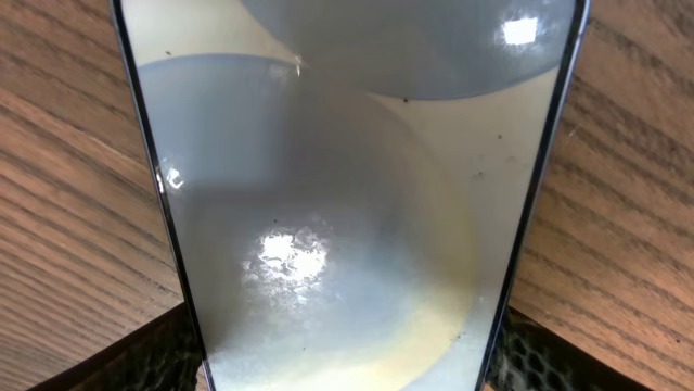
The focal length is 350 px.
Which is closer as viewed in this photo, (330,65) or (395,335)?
(330,65)

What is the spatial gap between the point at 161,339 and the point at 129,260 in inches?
0.99

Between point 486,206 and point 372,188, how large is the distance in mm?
24

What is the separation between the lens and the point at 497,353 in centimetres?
8.8

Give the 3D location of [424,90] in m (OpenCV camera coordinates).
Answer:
(0.014, -0.019, 0.064)

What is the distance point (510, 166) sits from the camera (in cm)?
6.9

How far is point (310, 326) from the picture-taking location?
0.086 metres

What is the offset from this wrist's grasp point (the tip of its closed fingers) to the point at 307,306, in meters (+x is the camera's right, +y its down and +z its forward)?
(-0.009, -0.008, -0.012)

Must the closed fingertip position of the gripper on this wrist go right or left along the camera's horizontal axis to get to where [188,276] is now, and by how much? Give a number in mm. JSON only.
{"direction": "left", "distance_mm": 36}

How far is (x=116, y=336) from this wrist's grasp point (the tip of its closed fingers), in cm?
6.8

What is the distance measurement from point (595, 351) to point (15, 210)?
159 millimetres

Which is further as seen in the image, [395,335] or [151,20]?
[395,335]

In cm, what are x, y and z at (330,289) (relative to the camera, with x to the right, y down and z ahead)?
(-0.4, 2.1, 8.1)

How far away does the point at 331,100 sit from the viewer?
65mm

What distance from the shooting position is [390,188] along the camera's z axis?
0.071m

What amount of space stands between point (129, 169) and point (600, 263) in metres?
0.116

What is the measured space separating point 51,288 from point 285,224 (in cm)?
7.2

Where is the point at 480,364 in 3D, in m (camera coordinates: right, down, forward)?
(0.034, 0.043, 0.089)

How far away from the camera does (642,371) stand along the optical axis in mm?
105

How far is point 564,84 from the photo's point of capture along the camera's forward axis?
6.4 cm

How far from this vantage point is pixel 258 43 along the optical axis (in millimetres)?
62

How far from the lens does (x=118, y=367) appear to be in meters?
0.064

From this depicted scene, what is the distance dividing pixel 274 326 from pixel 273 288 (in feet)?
0.037

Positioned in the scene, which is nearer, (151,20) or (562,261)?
(151,20)
